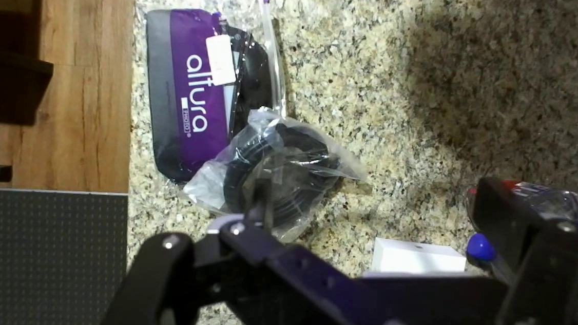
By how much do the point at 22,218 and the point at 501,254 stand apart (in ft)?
5.189

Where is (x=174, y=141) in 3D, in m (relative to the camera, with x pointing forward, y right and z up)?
(0.439, -0.132, 0.024)

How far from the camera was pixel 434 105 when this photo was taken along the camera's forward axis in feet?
1.541

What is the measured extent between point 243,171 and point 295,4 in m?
0.215

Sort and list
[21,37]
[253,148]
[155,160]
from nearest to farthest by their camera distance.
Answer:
[253,148], [155,160], [21,37]

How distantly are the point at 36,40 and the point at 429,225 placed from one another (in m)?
1.411

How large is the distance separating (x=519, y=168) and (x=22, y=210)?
1508 mm

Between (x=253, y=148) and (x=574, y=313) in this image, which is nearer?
(x=574, y=313)

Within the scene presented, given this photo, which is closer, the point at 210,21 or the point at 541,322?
the point at 541,322

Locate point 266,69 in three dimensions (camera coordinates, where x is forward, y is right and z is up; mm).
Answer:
(416, -24, 103)

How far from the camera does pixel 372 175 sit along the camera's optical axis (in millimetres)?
481

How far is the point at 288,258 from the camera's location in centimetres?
9.4

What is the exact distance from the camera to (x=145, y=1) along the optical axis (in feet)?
1.501

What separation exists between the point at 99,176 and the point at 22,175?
258mm

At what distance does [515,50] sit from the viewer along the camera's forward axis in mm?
462

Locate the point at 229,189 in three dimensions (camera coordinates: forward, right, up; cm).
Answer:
(42.7, -6.7, -3.0)

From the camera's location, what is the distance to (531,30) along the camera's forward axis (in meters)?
0.460

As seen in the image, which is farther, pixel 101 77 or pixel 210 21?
pixel 101 77

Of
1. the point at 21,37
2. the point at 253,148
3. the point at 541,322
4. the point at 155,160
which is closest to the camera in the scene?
the point at 541,322

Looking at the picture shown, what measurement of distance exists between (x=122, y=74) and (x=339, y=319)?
1.412 metres

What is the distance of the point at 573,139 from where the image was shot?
47.2cm

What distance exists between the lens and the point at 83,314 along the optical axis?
1378mm

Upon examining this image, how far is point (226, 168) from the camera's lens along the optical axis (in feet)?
1.358
